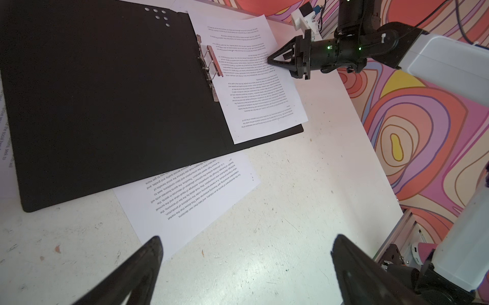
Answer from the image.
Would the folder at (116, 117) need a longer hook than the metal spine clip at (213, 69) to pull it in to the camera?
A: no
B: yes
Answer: A
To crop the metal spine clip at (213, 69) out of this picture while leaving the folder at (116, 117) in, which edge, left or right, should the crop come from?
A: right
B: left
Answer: A
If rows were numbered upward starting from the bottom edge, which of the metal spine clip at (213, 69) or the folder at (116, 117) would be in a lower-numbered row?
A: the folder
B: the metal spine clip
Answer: A
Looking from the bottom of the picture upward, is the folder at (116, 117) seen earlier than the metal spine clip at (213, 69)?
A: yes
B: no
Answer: A
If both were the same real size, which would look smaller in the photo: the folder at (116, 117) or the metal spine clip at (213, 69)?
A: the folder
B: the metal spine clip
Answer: B
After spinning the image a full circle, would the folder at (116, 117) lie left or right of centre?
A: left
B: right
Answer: A
